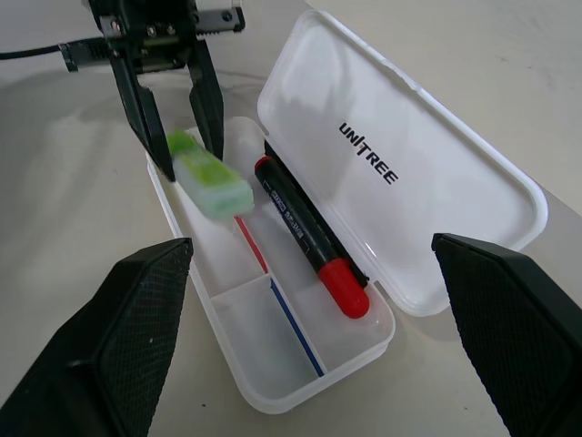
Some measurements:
depth at the spot at pixel (506, 380) (millimeters): 70
white pencil case pixel: (300, 300)
can see the red marker: yes
